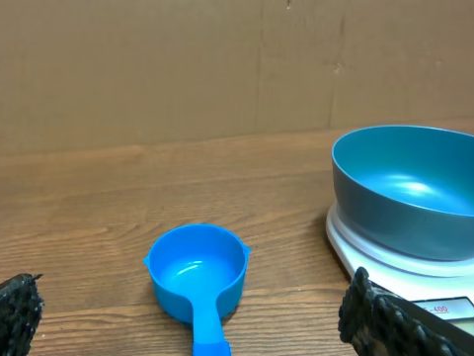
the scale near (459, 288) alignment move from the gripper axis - 22.0 cm right, 12.6 cm down.
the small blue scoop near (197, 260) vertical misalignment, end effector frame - 14.4 cm down.
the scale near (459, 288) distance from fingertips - 28.4 cm.
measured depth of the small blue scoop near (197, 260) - 32.4 cm.
